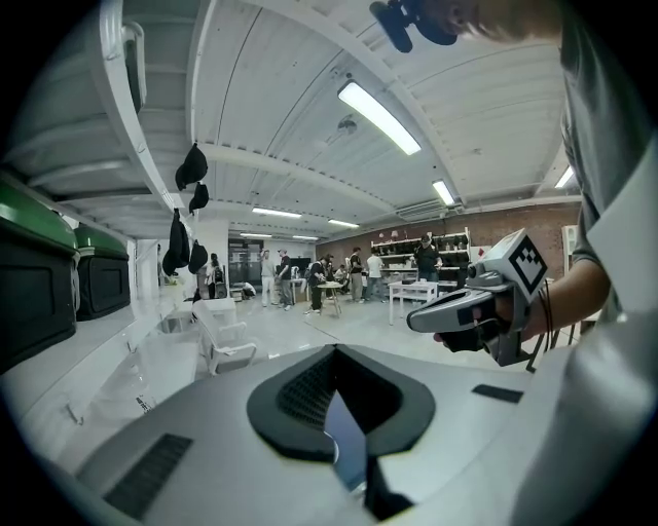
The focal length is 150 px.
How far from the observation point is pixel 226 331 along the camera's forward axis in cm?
135.7

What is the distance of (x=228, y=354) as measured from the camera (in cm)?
107.2

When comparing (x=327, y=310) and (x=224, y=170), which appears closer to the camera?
(x=224, y=170)

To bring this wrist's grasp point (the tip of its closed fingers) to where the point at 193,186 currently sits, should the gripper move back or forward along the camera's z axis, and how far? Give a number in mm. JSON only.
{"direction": "forward", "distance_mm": 773}

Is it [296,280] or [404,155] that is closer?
[404,155]

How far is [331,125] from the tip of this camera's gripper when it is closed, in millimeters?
2329

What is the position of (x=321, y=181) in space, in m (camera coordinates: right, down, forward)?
(-0.180, -1.654, 2.690)

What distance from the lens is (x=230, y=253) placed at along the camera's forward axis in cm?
470.0

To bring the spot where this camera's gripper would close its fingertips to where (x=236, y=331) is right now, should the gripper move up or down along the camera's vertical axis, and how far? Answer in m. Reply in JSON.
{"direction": "down", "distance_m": 0.613}

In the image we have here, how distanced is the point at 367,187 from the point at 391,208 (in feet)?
4.72

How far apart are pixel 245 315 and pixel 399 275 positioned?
4597 mm

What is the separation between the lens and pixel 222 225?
14.194 feet

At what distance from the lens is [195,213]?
1111mm

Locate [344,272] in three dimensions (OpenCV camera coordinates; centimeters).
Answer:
(47.1, 11.8, 519.6)

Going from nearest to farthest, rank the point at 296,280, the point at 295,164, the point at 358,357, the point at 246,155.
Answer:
the point at 358,357, the point at 246,155, the point at 295,164, the point at 296,280

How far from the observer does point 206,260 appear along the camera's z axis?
1.21 meters

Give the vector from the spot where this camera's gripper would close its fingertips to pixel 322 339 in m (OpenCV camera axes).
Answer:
(-0.152, 1.133, 2.384)

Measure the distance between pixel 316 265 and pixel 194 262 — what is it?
2.83m

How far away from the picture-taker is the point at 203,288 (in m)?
3.87

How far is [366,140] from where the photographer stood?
70.82 inches

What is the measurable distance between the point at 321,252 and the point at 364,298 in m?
2.35

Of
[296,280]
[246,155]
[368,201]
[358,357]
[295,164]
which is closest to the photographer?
[358,357]

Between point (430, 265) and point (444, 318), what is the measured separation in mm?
3082

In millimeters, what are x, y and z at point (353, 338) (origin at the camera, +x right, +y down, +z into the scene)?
(374, 1166, 2480)

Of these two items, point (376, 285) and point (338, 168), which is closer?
point (338, 168)

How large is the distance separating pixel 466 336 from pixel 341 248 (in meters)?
5.65

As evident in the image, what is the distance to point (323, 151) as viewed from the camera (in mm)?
2047
